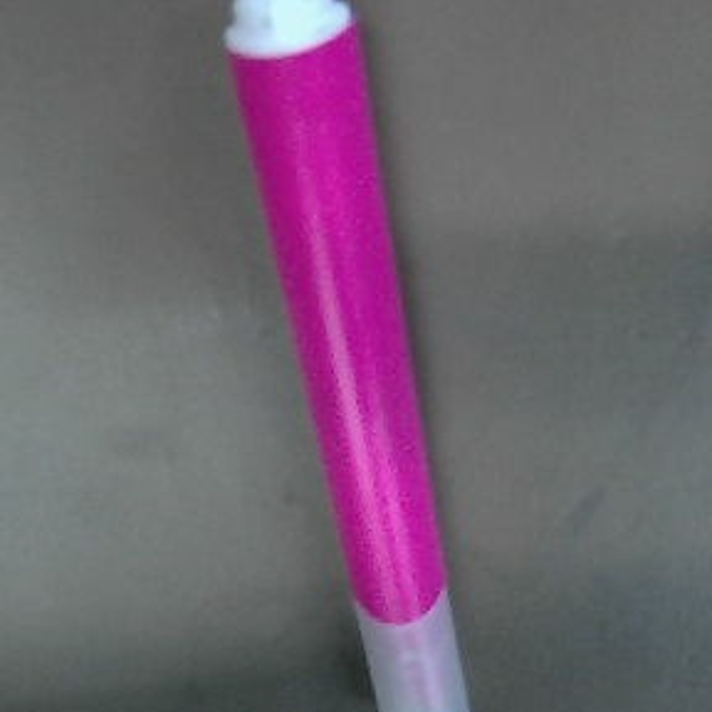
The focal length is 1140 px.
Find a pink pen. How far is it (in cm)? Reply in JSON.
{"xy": [295, 53], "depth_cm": 13.4}
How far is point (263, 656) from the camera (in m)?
0.191
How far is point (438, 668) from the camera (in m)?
0.189
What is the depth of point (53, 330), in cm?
15.7
